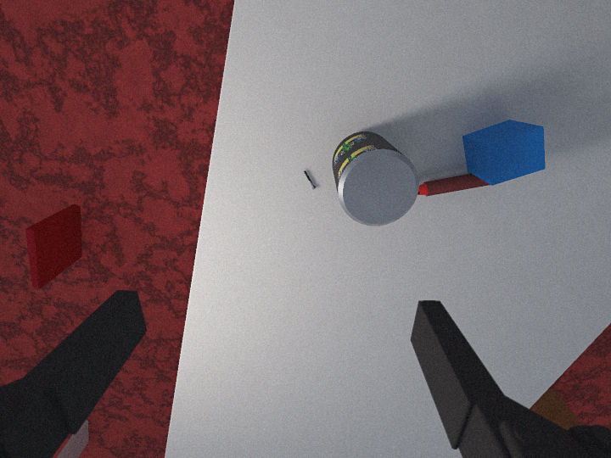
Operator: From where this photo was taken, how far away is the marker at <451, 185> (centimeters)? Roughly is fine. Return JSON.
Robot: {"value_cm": 37}
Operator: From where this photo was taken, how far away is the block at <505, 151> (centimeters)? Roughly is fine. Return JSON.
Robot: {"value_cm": 31}
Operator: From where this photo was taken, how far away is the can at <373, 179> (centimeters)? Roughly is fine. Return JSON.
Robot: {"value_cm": 28}
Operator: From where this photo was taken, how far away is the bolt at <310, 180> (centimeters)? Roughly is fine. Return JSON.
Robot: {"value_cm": 39}
